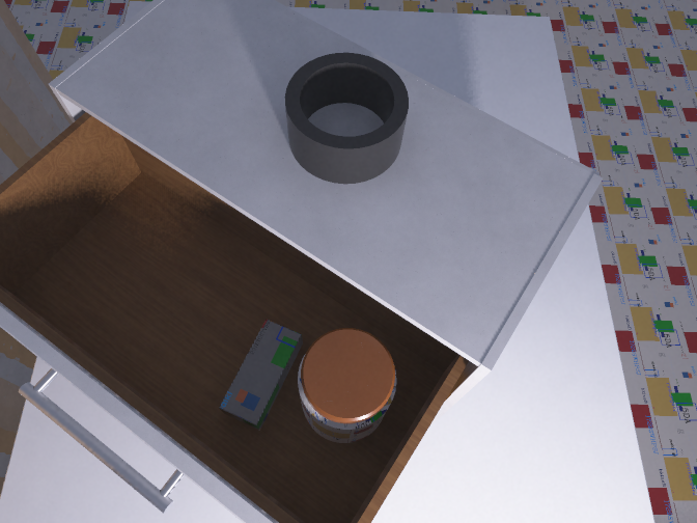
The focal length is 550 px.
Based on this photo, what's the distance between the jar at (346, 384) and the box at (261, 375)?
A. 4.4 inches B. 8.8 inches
A.
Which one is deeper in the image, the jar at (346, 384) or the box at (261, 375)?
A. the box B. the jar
A.
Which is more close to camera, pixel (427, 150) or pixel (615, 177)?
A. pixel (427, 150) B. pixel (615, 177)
A.
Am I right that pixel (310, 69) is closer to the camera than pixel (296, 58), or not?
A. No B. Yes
B.
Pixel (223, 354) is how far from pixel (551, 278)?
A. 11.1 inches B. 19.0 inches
B.
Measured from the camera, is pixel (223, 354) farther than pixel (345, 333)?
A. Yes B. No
A.
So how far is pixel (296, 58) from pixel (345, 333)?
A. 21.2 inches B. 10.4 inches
B.
